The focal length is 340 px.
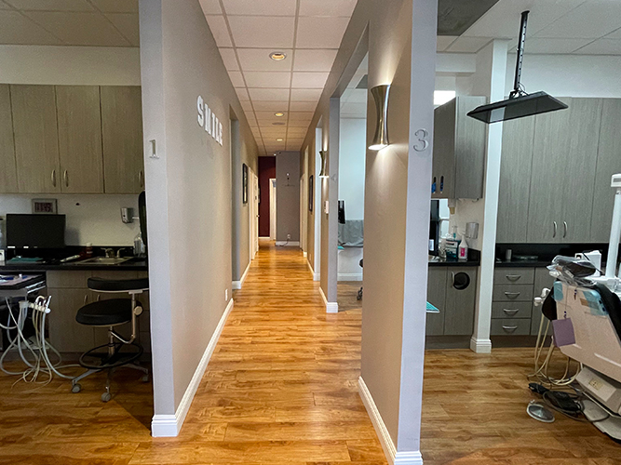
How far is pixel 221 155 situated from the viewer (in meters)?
3.51

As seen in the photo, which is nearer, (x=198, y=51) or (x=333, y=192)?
(x=198, y=51)

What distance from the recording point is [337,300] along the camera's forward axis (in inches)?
191

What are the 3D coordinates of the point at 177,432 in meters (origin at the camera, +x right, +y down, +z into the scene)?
(-0.81, 1.21, 2.01)

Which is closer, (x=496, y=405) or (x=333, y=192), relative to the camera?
(x=496, y=405)

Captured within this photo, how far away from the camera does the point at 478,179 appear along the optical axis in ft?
10.7

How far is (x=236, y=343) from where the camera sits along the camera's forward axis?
3.35 metres

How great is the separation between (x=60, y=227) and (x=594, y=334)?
4.33 meters

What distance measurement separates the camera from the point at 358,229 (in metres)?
6.02

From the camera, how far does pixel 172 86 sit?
196cm

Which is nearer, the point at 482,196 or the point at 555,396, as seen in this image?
the point at 555,396

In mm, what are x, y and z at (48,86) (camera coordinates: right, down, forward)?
(-2342, -1302, 2909)

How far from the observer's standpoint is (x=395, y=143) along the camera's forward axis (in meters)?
1.83

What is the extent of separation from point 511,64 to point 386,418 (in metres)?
3.47

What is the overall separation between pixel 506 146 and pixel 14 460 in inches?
172

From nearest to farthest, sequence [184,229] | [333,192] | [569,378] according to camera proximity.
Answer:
[184,229] < [569,378] < [333,192]

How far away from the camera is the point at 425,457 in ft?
6.35

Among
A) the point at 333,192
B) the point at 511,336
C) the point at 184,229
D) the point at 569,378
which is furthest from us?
the point at 333,192

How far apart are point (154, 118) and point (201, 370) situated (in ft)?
6.30

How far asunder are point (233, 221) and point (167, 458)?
3.68 meters

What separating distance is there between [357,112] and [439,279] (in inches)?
134

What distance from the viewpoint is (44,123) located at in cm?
293

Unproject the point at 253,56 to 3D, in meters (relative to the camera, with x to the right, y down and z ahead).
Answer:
(-0.59, -1.81, 3.44)
